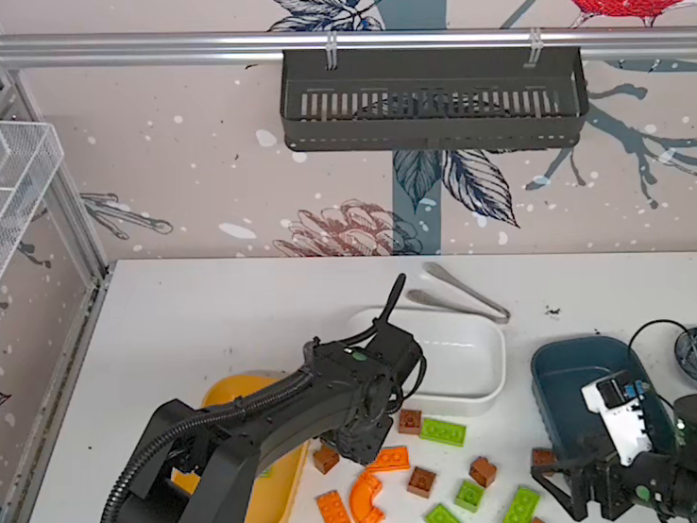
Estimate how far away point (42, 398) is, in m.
1.124
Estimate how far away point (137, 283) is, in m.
1.242
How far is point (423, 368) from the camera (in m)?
0.829
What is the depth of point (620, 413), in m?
0.727
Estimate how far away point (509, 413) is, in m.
1.035
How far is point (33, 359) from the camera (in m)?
1.177
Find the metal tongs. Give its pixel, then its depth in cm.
(452, 292), 121.4 cm
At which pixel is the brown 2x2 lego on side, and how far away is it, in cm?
(481, 471), 95.1 cm
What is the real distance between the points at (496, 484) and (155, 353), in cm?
58.6
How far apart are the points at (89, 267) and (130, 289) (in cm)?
10.2
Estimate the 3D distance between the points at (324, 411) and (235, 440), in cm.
13.3
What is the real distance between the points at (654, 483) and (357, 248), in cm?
73.6
